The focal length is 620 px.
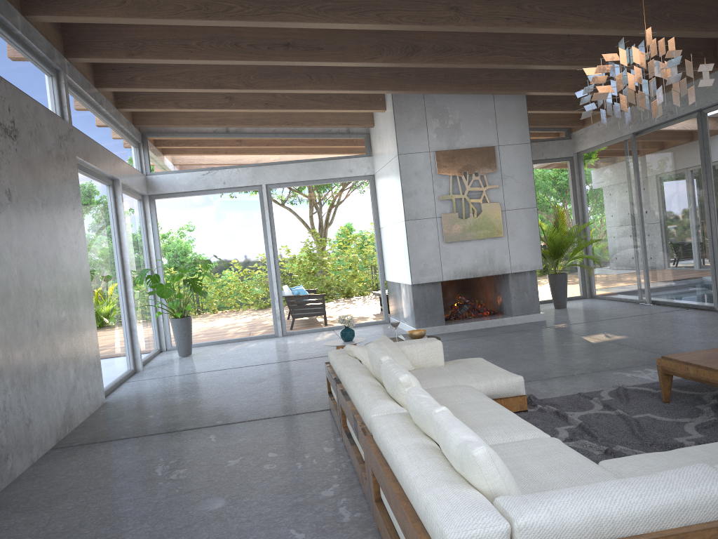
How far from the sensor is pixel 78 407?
588cm

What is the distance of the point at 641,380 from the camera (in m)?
5.24

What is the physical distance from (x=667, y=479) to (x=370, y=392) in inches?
71.5

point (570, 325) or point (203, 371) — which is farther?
point (570, 325)

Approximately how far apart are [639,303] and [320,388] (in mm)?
6443

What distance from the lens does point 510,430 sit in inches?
129

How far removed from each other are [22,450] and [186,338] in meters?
5.09

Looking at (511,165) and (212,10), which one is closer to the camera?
(212,10)

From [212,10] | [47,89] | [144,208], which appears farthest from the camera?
[144,208]

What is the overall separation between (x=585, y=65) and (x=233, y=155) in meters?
5.95

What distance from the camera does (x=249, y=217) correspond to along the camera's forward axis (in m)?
10.9

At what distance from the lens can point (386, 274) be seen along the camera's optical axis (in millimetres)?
11020

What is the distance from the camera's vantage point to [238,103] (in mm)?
9200

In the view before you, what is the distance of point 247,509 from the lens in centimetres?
339

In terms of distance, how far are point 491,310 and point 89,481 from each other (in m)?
6.97

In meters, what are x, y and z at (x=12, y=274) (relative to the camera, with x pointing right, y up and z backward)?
(-2.63, -0.03, -4.71)

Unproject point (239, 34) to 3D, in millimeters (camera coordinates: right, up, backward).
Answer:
(-1341, 2631, -6975)

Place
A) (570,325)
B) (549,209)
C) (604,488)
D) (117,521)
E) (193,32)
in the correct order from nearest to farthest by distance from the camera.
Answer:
(604,488)
(117,521)
(193,32)
(570,325)
(549,209)

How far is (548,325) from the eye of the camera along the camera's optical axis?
8814 millimetres

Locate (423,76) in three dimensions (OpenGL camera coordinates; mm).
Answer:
(875, 2634, -8479)

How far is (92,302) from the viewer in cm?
668

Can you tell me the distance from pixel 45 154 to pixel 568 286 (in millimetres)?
9211

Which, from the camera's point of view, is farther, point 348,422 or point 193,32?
point 193,32
